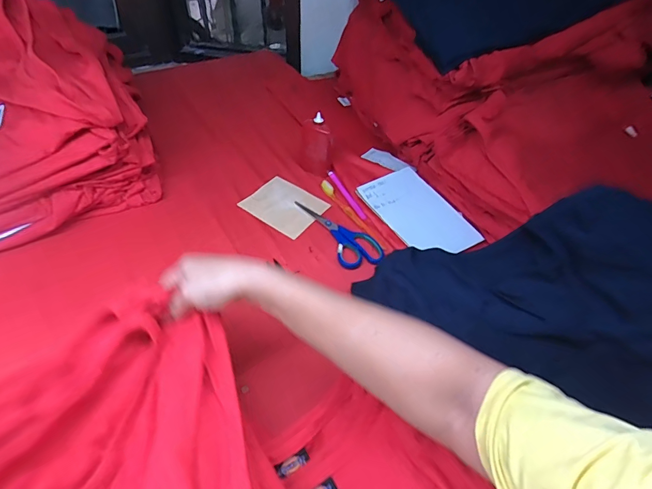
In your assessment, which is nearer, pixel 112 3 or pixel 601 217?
pixel 601 217

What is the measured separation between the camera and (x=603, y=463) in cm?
20.2

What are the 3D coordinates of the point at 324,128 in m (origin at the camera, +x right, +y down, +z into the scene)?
(-0.002, -0.204, 0.700)

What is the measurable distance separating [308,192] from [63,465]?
52.3cm

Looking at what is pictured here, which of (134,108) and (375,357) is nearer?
(375,357)

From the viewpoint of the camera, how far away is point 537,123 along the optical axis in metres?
0.893

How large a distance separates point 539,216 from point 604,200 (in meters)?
0.074

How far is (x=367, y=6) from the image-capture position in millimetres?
836

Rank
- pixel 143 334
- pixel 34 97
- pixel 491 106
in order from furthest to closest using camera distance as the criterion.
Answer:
pixel 491 106 → pixel 34 97 → pixel 143 334

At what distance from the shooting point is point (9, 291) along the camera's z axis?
1.904 feet

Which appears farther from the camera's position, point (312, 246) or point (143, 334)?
point (312, 246)

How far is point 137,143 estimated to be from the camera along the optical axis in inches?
25.31

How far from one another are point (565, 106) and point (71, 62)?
905mm

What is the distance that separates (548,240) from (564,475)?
1.244ft

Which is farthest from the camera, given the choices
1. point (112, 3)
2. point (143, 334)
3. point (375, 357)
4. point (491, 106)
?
point (112, 3)

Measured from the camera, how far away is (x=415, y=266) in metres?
0.512

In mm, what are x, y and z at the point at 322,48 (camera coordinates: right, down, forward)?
(-10, -542, 1099)

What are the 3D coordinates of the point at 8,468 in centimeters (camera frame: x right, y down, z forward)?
(-24.9, 17.5, 31.2)

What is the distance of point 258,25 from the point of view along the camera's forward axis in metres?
1.355

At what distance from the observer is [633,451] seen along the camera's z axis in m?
0.200

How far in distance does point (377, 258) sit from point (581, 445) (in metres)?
0.424

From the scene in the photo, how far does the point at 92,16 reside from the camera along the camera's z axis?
1144 millimetres

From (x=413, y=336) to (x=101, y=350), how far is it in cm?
28.1
